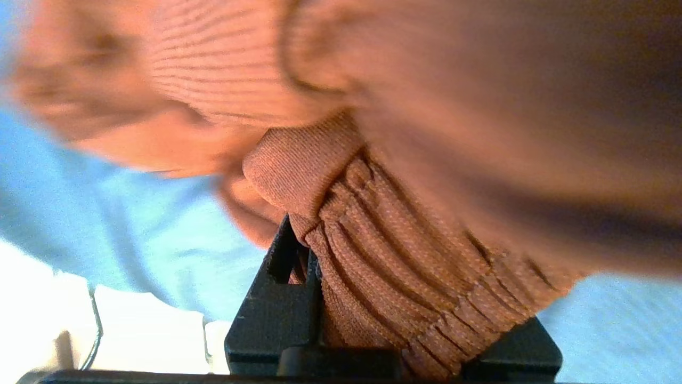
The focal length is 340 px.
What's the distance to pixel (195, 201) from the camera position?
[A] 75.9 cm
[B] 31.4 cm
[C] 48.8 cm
[B]
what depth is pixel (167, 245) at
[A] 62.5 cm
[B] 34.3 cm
[B]
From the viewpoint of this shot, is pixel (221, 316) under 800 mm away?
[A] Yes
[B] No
[A]
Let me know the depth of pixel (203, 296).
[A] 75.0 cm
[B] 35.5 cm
[B]
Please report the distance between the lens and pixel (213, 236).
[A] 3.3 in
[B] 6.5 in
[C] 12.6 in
[C]
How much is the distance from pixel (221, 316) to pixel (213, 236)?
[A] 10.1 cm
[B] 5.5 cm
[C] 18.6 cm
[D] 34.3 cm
[A]
